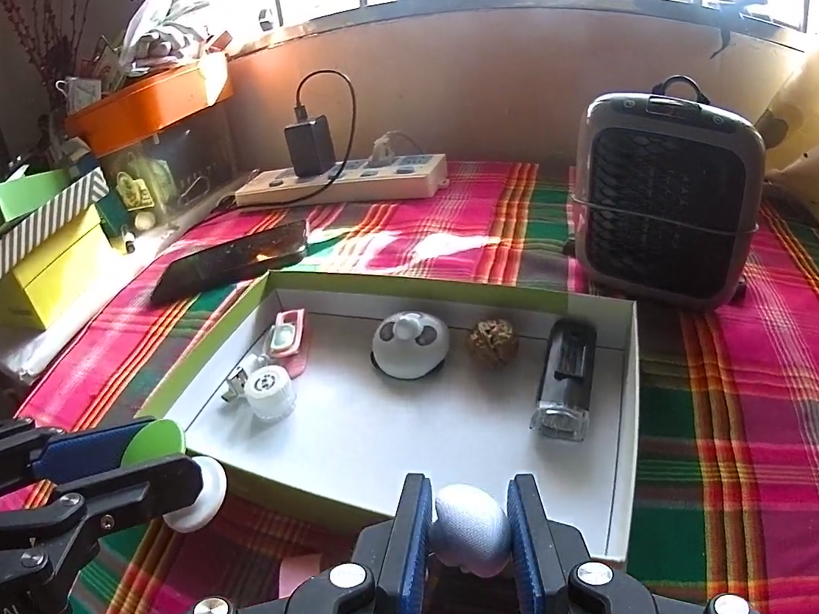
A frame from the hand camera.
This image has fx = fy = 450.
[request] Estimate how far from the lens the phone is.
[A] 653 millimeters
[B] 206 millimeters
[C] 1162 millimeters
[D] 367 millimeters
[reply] [D] 367 millimeters
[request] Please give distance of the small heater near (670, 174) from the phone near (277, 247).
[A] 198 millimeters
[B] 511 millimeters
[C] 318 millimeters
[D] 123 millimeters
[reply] [C] 318 millimeters
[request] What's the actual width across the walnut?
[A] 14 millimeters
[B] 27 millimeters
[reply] [B] 27 millimeters
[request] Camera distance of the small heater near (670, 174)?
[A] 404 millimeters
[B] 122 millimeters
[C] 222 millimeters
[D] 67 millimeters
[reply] [C] 222 millimeters
